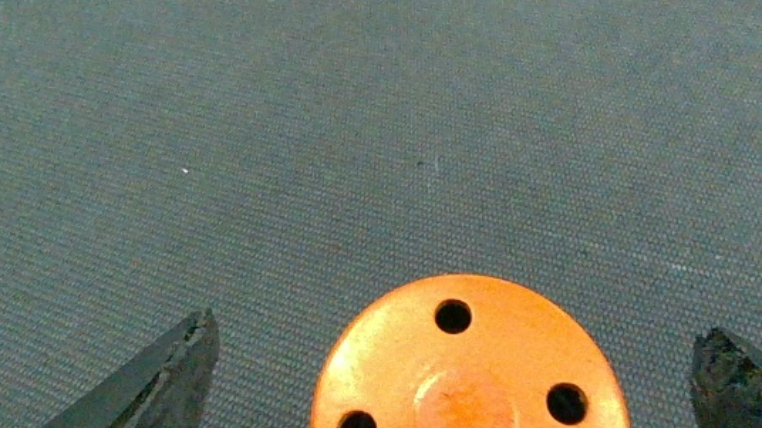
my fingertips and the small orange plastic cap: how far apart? 2 centimetres
